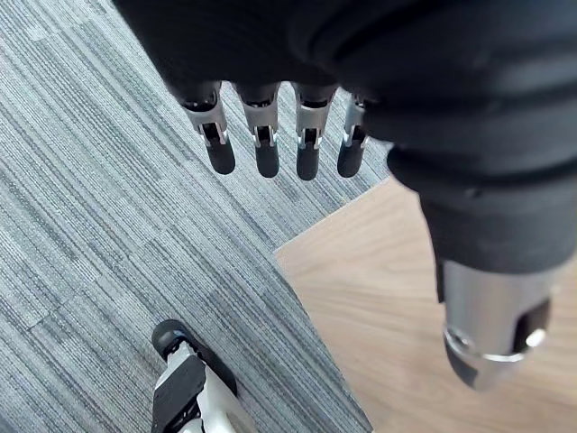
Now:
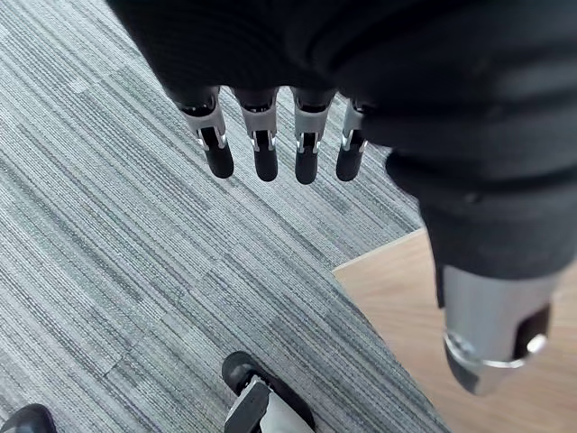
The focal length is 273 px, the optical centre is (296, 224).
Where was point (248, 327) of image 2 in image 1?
[185, 297]
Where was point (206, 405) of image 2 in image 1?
[132, 367]
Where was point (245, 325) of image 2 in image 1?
[182, 295]
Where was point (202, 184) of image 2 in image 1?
[155, 153]
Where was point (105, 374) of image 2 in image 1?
[30, 329]
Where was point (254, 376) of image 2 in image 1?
[183, 342]
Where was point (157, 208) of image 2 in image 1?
[104, 170]
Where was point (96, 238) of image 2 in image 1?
[35, 191]
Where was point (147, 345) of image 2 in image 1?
[77, 305]
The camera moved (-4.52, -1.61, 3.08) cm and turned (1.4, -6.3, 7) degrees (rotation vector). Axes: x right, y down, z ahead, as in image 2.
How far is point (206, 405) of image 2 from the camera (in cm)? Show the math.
Same point in image 1: (132, 367)
Lens distortion: small
Without the rotation = (132, 367) rotated by (-1.4, 6.3, -7) degrees = (186, 384)
Disparity in y = 384 - 405 = -21 px
Pixels from centre = 384 - 224 = 160 px
Depth = (focal length * move down - pixels from centre * move ahead) / disparity = (273 * (-1.61) - 160 * 3.08) / (-21) = (-439.53 - 492.8) / (-21) = -932.33 / (-21) = 44.4 cm
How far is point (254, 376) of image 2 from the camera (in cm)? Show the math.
Same point in image 1: (183, 342)
Lens distortion: small
Without the rotation = (183, 342) rotated by (-1.4, 6.3, -7) degrees = (231, 356)
Disparity in x = 231 - 254 = -23 px
Pixels from centre = 231 - 296 = -65 px
Depth = (focal length * move right - pixels from centre * move ahead) / disparity = (273 * (-4.52) - (-65) * 3.08) / (-23) = (-1233.96 - (-200.2)) / (-23) = -1033.76 / (-23) = 44.9 cm
